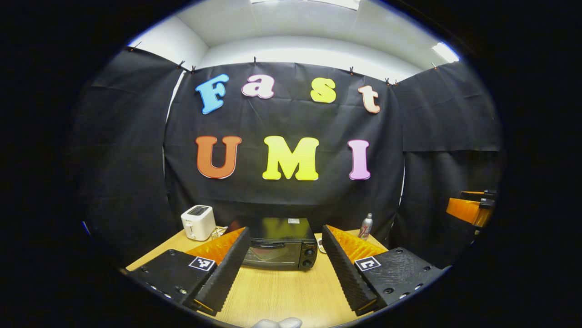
foreground pick, pixel [308, 86] vs pixel [285, 234] = pixel [285, 234]
more distant of pixel [318, 103] / pixel [191, 189] = pixel [318, 103]
viewer distance to pixel [348, 191] = 85.7 cm
distance pixel [348, 191] to pixel [308, 86] = 84.7 cm
distance from camera to pixel [198, 182] = 77.6 cm
pixel [367, 82] distance from lens = 88.4 cm
pixel [191, 189] to pixel [318, 103] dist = 105.0 cm
